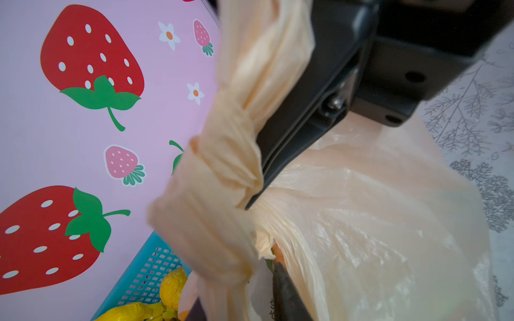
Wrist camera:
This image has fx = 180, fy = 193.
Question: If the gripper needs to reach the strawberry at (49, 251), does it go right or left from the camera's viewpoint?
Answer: left

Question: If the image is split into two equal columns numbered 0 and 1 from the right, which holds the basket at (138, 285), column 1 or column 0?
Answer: column 1

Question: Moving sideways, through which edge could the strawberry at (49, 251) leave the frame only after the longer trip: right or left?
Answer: right

